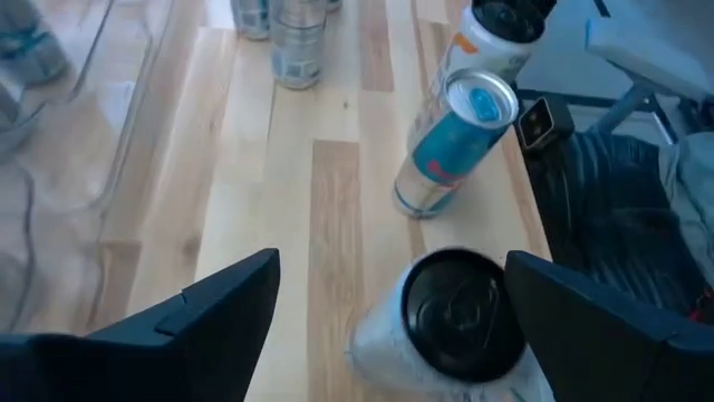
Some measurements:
Going straight from the spot at (227, 297) to the dark-topped can @ (460, 316) covers 9.6 cm.
Depth-wise, of the spot at (320, 36) and the dark-topped can @ (460, 316), the nearer is the dark-topped can @ (460, 316).
For the spot at (227, 297) versus the spot at (196, 270), the deeper object is the spot at (196, 270).
The segment joining the spot at (495, 169) and the spot at (320, 36) has a length of 22.6 cm.
Seen from the camera, the spot at (495, 169) lies at a depth of 39.0 cm.
For the spot at (538, 324) versus the spot at (183, 153), the deeper object is the spot at (183, 153).
From the look of it, the spot at (466, 212) is 35.7 cm from the camera.
